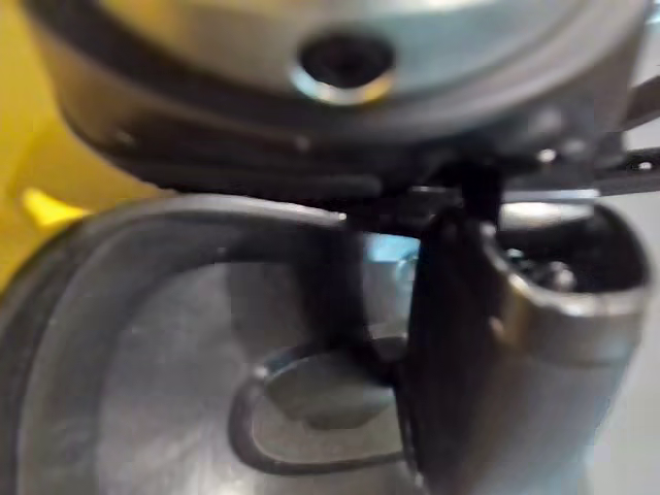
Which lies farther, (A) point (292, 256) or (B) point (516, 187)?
(A) point (292, 256)

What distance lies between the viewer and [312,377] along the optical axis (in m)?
0.09

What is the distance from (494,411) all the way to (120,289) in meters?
0.07

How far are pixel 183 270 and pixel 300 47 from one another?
0.181 ft

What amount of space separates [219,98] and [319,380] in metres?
0.07

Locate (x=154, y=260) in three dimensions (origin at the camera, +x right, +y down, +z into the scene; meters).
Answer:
(-0.040, -0.001, 0.066)

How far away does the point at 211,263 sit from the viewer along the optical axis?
0.07m

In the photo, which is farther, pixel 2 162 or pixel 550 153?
pixel 2 162

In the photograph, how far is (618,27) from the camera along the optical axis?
4.2cm

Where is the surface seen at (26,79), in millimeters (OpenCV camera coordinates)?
(-74, -43, 69)

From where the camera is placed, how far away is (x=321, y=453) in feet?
0.29

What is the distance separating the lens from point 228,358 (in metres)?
0.08

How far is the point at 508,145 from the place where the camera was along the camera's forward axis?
4.6cm

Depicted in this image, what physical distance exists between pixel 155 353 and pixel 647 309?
9.0 centimetres

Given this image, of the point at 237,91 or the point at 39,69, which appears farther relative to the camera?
the point at 39,69

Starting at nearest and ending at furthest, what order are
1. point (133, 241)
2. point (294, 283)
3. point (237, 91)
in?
point (237, 91)
point (133, 241)
point (294, 283)

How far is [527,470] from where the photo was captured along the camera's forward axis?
47mm

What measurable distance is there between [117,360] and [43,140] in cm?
5.6

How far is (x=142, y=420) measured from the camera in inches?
2.84

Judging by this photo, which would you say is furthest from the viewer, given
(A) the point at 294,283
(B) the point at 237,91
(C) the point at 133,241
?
(A) the point at 294,283

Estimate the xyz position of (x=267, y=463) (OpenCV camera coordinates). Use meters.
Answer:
(-0.022, 0.058, 0.090)

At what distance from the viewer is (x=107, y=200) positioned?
60mm

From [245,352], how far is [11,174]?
70 mm
